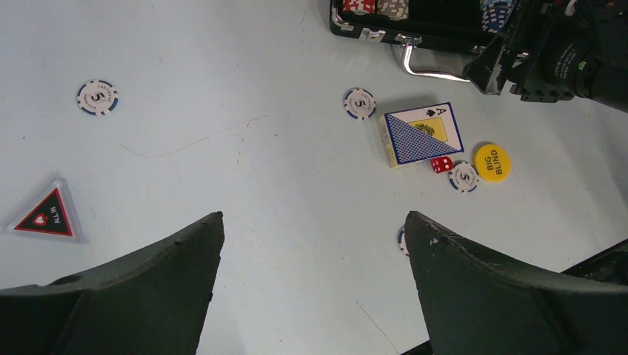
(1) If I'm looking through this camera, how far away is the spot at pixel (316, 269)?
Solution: I'd estimate 35.6 centimetres.
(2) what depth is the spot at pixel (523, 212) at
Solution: Around 41.1 centimetres.
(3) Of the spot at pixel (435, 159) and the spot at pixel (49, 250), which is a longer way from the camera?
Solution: Probably the spot at pixel (435, 159).
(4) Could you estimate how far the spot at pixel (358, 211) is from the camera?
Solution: Depth: 37.5 centimetres.
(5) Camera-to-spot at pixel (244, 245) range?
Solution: The depth is 34.8 centimetres.
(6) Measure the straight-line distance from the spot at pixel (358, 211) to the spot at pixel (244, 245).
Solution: Approximately 13.5 centimetres.
